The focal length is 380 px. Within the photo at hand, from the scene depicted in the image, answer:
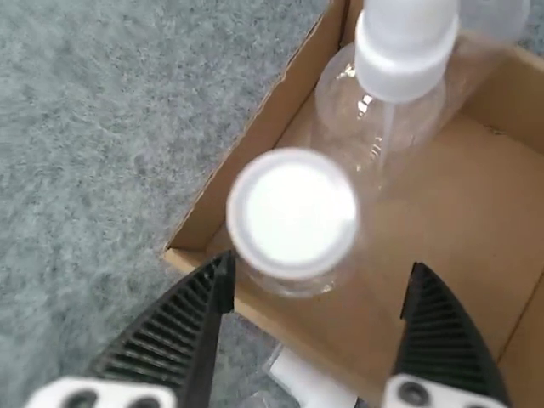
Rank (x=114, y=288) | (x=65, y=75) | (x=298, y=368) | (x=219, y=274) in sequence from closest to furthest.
(x=219, y=274), (x=298, y=368), (x=114, y=288), (x=65, y=75)

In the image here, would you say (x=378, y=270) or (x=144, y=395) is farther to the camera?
(x=378, y=270)

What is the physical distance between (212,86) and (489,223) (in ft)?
0.565

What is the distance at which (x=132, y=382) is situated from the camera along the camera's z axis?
77 millimetres

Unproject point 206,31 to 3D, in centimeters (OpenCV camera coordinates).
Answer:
(-4.6, -10.8, 24.0)

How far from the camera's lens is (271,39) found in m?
0.237

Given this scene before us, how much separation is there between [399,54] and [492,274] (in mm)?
148

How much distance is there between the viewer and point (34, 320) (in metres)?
0.197

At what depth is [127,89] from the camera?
0.230 metres

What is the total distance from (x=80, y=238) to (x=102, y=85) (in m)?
0.093

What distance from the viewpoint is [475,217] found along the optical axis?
20.1 centimetres

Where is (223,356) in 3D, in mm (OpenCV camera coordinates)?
(-28, 75, 190)

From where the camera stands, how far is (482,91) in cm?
19.3

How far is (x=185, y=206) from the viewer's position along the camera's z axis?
21.0 centimetres

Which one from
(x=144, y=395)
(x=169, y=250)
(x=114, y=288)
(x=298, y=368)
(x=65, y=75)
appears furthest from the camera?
(x=65, y=75)

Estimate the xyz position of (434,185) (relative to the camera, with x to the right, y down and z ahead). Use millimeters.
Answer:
(83, -10, 206)

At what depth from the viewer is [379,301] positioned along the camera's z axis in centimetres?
19.2

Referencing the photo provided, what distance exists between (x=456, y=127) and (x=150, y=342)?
19.3 cm

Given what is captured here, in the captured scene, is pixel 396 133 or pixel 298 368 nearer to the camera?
pixel 396 133

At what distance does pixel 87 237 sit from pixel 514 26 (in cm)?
21.3

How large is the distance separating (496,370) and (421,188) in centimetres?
13.5

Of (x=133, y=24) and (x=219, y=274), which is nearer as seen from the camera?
(x=219, y=274)

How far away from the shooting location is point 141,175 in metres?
0.216
